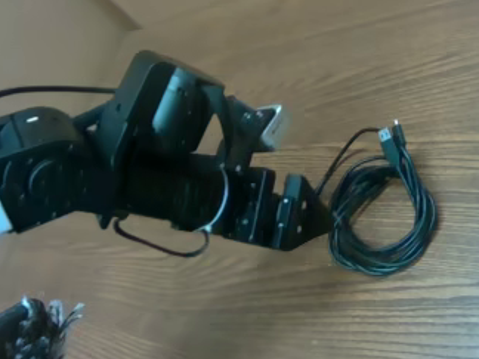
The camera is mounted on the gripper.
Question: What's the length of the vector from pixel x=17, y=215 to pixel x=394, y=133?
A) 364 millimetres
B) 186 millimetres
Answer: A) 364 millimetres

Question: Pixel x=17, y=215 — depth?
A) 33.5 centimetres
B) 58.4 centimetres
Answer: A) 33.5 centimetres

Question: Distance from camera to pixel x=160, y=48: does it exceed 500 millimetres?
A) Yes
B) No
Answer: A) Yes

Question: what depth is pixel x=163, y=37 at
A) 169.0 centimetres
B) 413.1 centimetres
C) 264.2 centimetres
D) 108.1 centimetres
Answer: D) 108.1 centimetres

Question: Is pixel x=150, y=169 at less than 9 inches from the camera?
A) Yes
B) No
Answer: B) No

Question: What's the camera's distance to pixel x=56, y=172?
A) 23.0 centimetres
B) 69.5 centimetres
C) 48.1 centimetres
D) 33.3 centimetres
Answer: D) 33.3 centimetres

